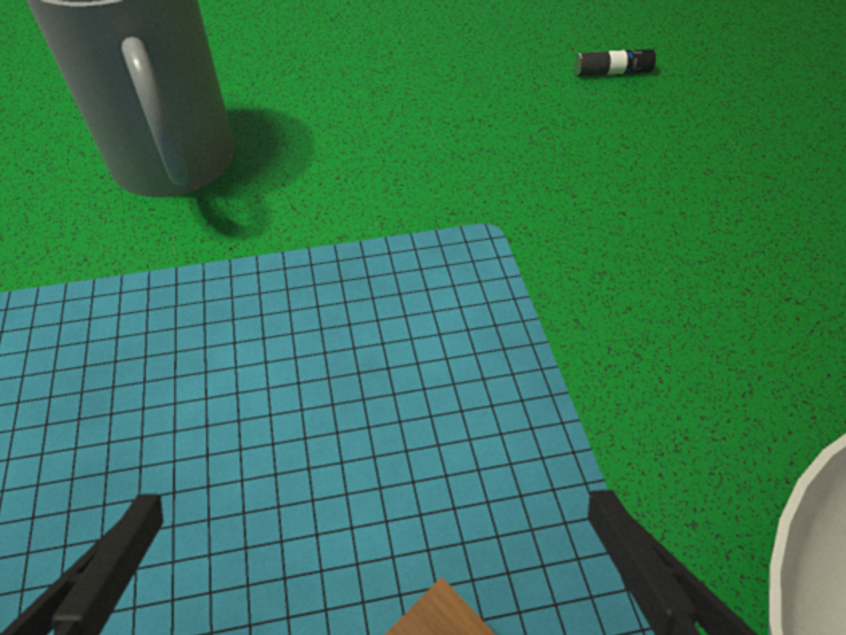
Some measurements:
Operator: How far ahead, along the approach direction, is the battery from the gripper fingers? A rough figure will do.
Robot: Roughly 301 mm.
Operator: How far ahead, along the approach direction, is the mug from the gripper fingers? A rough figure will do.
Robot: Roughly 188 mm.
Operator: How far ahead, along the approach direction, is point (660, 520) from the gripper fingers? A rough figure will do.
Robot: Roughly 81 mm.
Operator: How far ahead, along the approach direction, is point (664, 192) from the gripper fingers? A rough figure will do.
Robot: Roughly 223 mm.
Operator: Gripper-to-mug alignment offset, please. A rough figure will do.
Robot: Go 126 mm left and 107 mm up.
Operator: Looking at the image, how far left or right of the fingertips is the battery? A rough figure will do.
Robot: My estimate is 157 mm right.
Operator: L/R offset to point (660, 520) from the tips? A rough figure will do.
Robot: Looks like 112 mm right.
